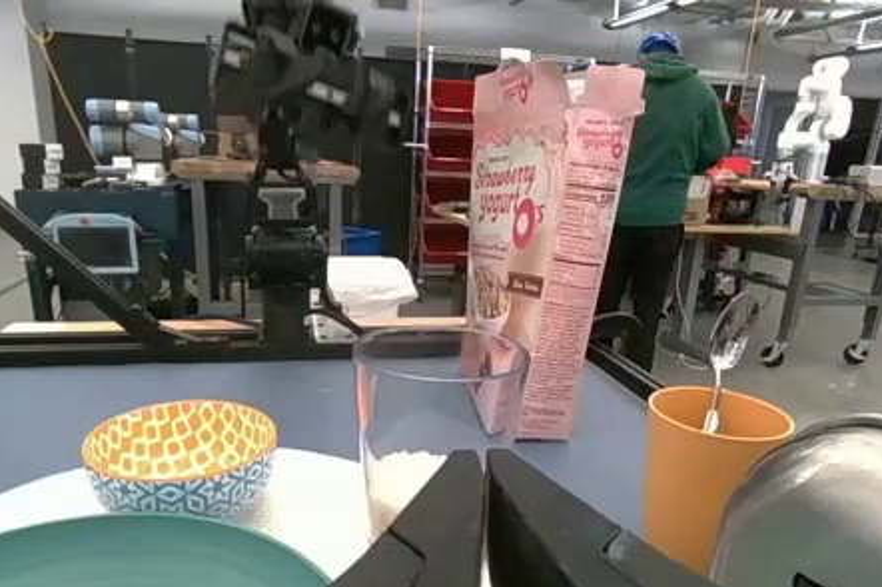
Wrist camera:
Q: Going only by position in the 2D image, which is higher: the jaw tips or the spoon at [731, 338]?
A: the spoon at [731, 338]
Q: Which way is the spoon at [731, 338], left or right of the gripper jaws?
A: right
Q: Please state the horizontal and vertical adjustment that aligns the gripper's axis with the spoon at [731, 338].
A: 18.1 centimeters to the right / 7.0 centimeters down
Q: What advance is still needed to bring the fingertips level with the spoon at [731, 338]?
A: 28.1 centimeters
